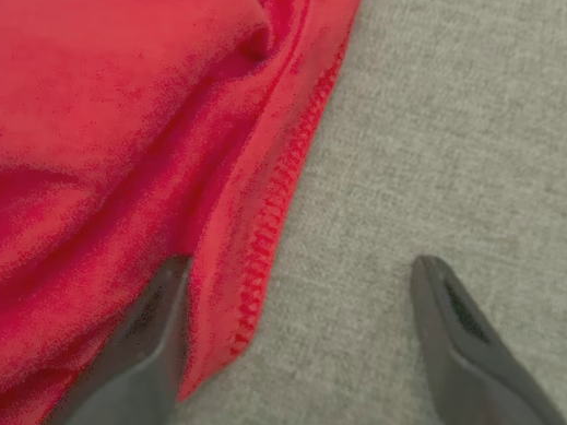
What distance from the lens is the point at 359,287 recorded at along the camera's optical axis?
4.19 inches

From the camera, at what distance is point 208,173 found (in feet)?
0.358

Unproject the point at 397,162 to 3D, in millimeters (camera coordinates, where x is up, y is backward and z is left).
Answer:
(11, -121, -26)

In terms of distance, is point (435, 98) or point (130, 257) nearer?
point (130, 257)

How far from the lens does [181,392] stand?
9.3 centimetres

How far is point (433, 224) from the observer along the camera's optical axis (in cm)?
11.3

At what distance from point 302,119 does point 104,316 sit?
0.196ft

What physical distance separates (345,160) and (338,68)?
0.025 metres

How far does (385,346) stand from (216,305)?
3.3cm

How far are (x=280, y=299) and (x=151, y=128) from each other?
0.134 ft

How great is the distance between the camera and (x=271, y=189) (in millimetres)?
112

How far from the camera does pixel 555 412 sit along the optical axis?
6.9 centimetres

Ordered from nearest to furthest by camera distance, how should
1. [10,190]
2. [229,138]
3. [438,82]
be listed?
1. [10,190]
2. [229,138]
3. [438,82]

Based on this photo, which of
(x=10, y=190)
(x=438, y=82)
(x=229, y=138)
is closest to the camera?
(x=10, y=190)

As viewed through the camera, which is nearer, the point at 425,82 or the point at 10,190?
the point at 10,190

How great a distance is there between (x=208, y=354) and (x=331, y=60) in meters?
0.075

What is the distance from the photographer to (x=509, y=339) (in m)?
0.100

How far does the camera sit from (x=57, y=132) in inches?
3.39

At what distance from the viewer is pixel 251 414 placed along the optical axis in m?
0.095

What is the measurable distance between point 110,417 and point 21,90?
53 millimetres

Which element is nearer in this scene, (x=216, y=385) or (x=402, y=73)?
(x=216, y=385)

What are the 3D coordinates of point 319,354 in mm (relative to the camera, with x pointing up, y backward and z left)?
(-27, -100, -7)

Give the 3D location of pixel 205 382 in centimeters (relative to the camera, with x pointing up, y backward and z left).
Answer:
(-3.2, -9.8, 1.4)
